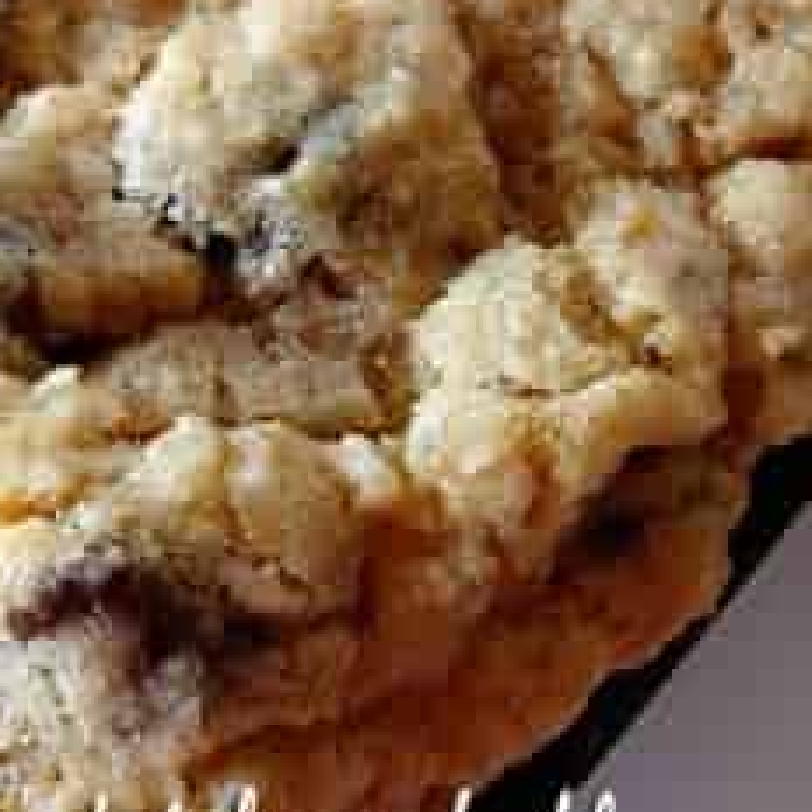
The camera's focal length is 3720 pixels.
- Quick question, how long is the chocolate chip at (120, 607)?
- 1.0 cm.
